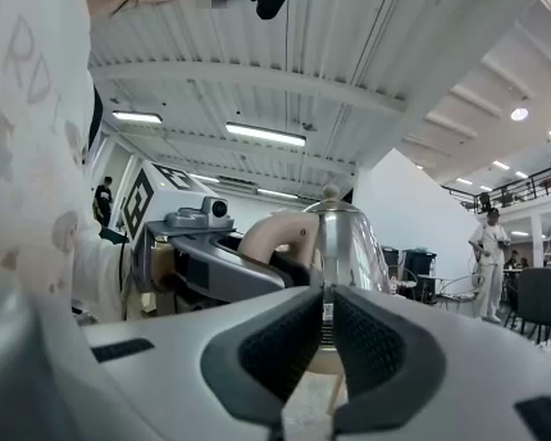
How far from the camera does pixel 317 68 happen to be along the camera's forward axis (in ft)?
5.419

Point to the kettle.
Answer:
(344,235)

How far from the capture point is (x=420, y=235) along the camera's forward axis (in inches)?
133.89

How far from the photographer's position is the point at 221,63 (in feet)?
6.250

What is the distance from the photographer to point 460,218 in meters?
3.522

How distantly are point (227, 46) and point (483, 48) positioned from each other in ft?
7.965

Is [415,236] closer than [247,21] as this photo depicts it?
No

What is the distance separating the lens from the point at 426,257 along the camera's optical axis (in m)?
3.010

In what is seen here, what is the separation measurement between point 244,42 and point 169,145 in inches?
153.06

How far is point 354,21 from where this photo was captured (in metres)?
1.001

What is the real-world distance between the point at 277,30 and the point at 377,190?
10.197 feet

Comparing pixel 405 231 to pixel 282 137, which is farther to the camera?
pixel 405 231

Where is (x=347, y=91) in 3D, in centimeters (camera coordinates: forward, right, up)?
(167.9, 72.3, 138.0)

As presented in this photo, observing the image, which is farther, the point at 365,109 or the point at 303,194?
the point at 303,194

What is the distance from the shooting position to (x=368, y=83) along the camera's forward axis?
5.304 feet

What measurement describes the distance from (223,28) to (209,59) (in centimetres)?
52.7

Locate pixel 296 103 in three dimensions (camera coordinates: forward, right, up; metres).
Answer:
(2.297, 0.225, 1.563)

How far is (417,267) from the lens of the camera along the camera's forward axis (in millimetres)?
3049
